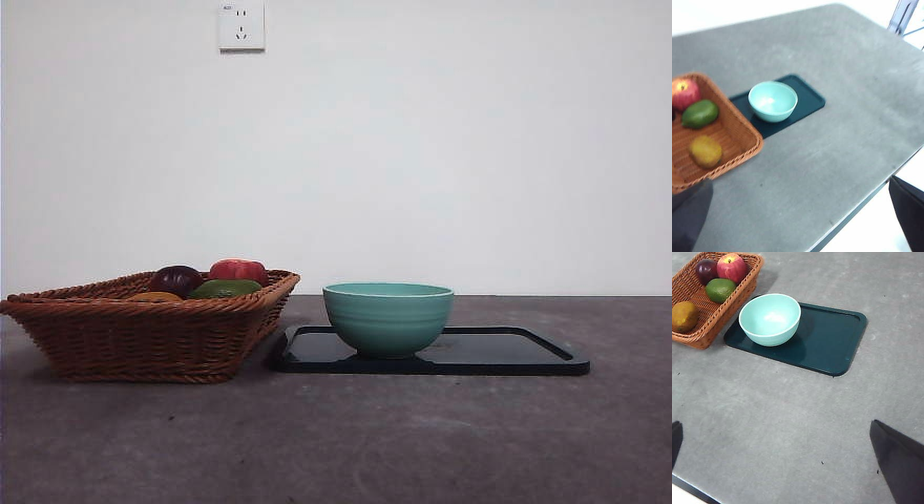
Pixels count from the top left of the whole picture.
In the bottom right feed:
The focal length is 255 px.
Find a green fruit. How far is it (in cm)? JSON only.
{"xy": [721, 288], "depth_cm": 56.3}
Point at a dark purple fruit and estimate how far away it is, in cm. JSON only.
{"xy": [706, 270], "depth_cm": 60.5}
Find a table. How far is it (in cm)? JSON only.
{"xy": [761, 419], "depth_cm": 41.9}
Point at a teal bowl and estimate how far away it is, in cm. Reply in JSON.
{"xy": [770, 318], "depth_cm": 53.5}
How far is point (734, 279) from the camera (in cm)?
58.8
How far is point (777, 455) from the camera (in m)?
0.380
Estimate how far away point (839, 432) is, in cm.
38.6
